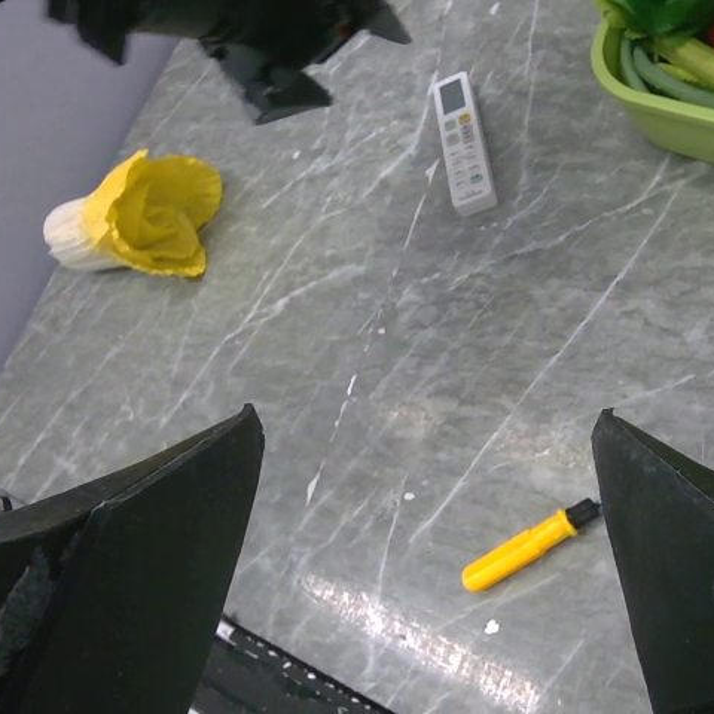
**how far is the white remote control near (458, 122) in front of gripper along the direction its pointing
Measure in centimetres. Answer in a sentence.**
Moving straight along its axis, the tool tip reaches the level of the white remote control near (458, 122) after 41 centimetres.

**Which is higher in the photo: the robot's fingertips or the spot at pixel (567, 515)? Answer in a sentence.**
In the photo, the robot's fingertips appear higher than the spot at pixel (567, 515).

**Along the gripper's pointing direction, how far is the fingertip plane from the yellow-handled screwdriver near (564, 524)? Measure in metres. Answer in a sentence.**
Ignoring sideways offset, the yellow-handled screwdriver near (564, 524) is ahead of the fingertips along the gripper's pointing direction by 0.07 metres.

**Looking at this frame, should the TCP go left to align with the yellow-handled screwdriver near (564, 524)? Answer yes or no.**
No.

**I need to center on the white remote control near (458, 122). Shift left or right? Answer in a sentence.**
The white remote control near (458, 122) is positioned to the gripper's right.

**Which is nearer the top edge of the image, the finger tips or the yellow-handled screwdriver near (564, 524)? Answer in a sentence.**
The finger tips are closer to the top edge than the yellow-handled screwdriver near (564, 524).

